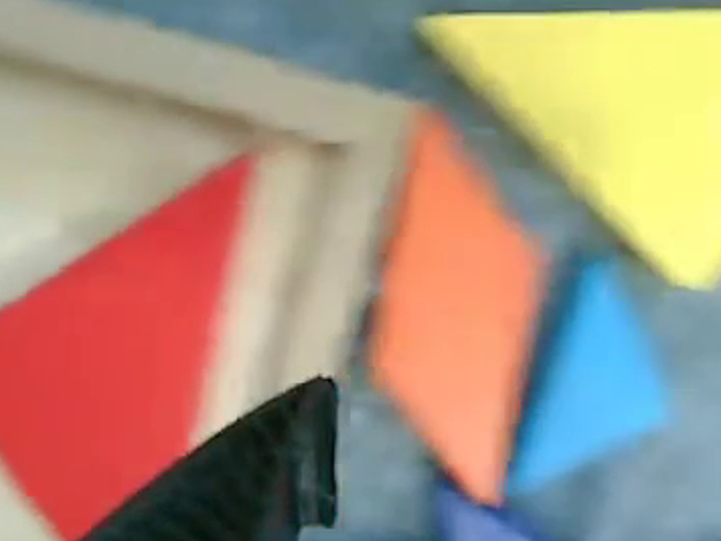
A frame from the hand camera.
**Question:** The large yellow triangle at (707, 116) is how far from the camera, in inches? Reply in plain English.
**Answer:** In camera coordinates, the large yellow triangle at (707, 116) has a depth of 6.1 in.

**Question:** Give me the direct distance from the small blue triangle at (592, 379) to the orange parallelogram at (456, 306). (Unit: inches) Reply in plain English.
**Answer:** In the real scene, the small blue triangle at (592, 379) and the orange parallelogram at (456, 306) are separated by 1.1 in, point to point.

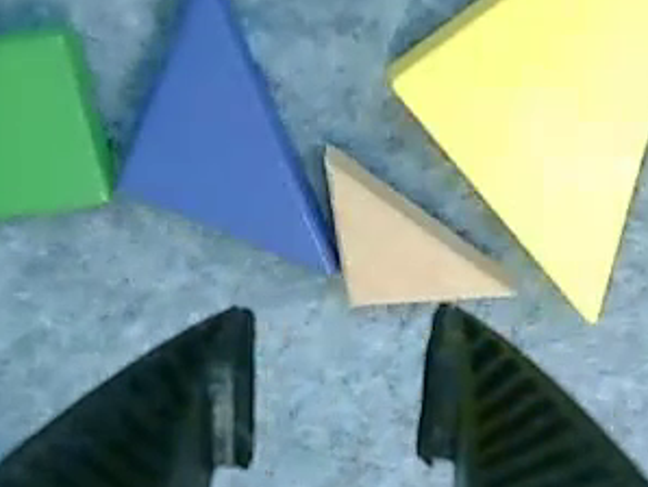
**Question:** The dark blue triangle at (216, 135) is how far from the camera, in inches? Reply in plain English.
**Answer:** In camera coordinates, the dark blue triangle at (216, 135) has a depth of 7.3 in.

**Question:** Give me the direct distance from the small tan triangle at (407, 251) to the dark blue triangle at (216, 135). (Unit: inches) Reply in plain English.
**Answer:** In the real scene, the small tan triangle at (407, 251) and the dark blue triangle at (216, 135) are separated by 1.7 in, point to point.

